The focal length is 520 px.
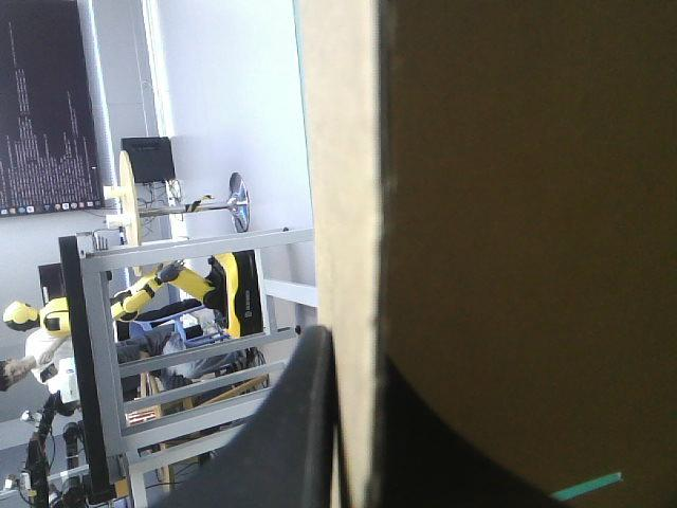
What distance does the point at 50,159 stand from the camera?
14.444 ft

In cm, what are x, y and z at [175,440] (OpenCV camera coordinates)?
(-58.1, 77.6, 192.2)

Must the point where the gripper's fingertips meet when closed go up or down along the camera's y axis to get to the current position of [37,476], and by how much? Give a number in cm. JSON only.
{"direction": "down", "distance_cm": 88.0}

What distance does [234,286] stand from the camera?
3.421m

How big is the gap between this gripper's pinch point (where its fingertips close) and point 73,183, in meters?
4.932

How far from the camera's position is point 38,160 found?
4.367 metres

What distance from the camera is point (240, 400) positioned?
1.789 meters

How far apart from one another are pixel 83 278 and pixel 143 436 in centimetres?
53.8

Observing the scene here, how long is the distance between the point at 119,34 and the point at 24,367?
2.785m

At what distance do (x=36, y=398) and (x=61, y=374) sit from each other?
251.7cm

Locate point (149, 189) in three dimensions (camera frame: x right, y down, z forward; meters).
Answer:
(-1.664, -0.341, 4.725)

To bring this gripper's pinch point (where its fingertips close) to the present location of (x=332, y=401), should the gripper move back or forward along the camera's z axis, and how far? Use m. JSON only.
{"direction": "back", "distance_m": 0.028}

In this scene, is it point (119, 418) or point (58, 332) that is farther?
point (58, 332)

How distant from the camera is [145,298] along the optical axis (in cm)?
341.7

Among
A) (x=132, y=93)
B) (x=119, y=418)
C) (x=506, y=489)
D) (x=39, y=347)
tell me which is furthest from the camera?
(x=132, y=93)

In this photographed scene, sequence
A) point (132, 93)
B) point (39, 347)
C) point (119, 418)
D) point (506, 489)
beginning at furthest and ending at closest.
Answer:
point (132, 93) → point (39, 347) → point (119, 418) → point (506, 489)

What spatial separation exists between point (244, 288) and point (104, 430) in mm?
1819

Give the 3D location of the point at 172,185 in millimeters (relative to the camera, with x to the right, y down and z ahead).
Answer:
(-1462, -381, 4740)

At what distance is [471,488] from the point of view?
6.0cm

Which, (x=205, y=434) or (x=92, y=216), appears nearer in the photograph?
(x=205, y=434)

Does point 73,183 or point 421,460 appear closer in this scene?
point 421,460

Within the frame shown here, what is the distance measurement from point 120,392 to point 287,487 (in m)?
1.922

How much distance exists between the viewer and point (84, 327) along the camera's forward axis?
1.637 m

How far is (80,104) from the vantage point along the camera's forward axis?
14.526ft

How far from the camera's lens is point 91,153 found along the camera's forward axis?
4.519 meters

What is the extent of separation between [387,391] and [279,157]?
263.9 cm

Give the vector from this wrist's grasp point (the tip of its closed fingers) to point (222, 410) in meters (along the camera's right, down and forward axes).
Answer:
(-0.374, 0.574, 1.627)
